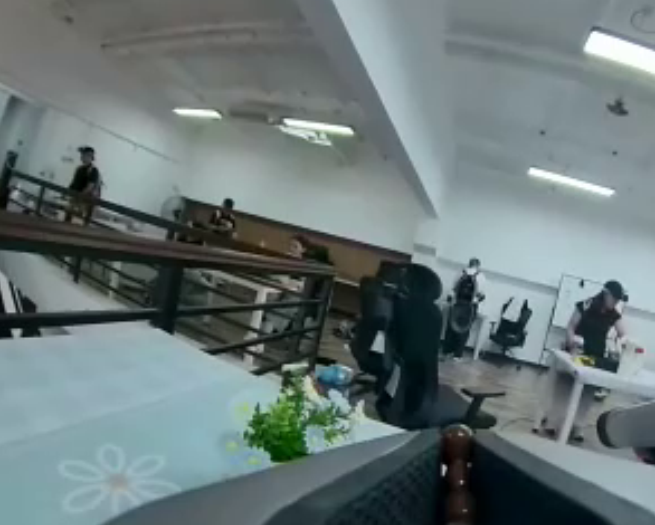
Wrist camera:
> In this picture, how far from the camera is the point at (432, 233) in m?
5.38 metres.
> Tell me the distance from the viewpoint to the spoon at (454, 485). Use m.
0.09 metres.
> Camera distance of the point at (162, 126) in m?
6.31 metres.
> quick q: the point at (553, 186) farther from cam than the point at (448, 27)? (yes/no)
Yes.
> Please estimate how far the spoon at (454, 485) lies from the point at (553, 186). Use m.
5.94 metres.
